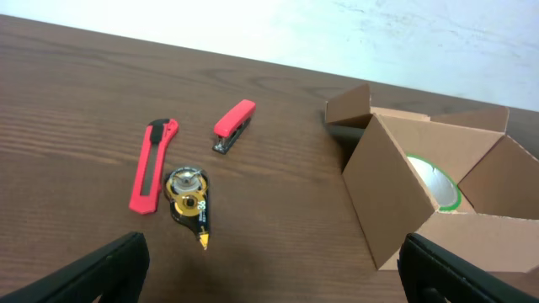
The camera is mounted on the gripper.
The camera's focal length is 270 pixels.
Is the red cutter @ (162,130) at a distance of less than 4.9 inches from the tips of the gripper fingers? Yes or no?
No.
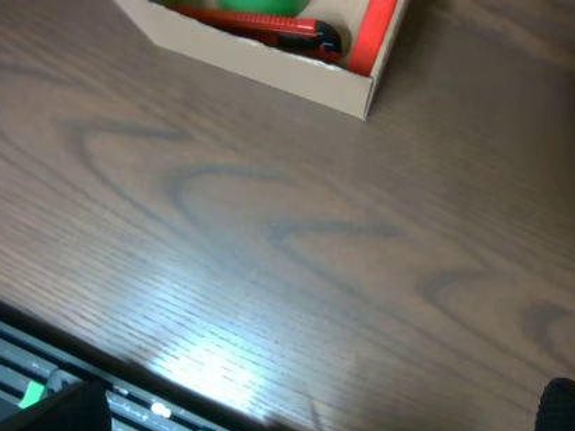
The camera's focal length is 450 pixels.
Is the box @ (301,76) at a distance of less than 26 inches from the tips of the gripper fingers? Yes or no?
Yes.
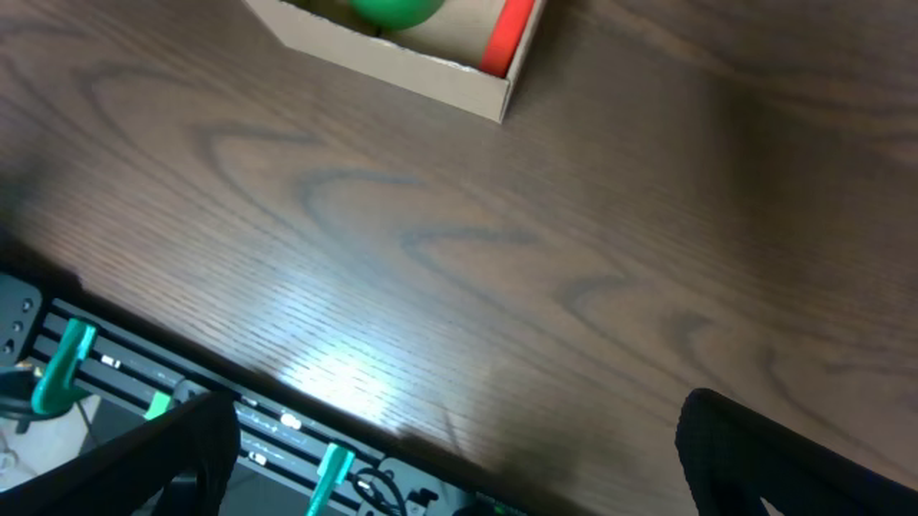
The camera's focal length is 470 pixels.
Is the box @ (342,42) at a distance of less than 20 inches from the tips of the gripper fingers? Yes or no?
Yes.
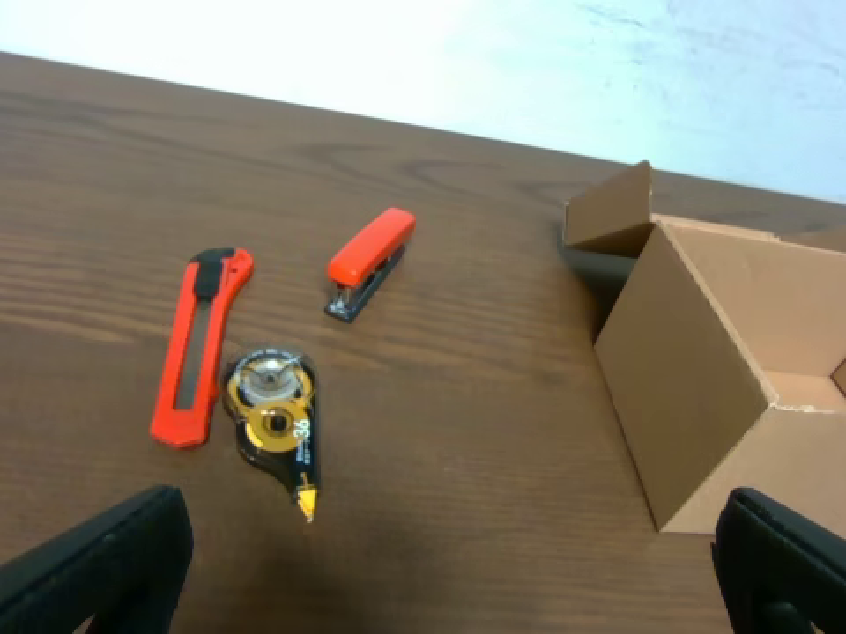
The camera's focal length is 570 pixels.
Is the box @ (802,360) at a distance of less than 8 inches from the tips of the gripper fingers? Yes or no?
No.
